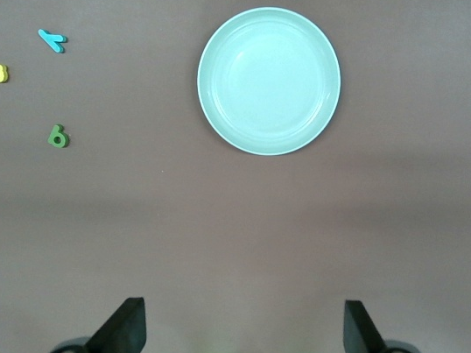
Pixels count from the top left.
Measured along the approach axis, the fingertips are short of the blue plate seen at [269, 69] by 34.2 centimeters.
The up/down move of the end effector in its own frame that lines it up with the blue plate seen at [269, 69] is 18.5 centimeters up.
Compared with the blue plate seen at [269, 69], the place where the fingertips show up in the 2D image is lower.
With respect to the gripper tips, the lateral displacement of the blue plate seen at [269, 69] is 1.3 centimeters right.
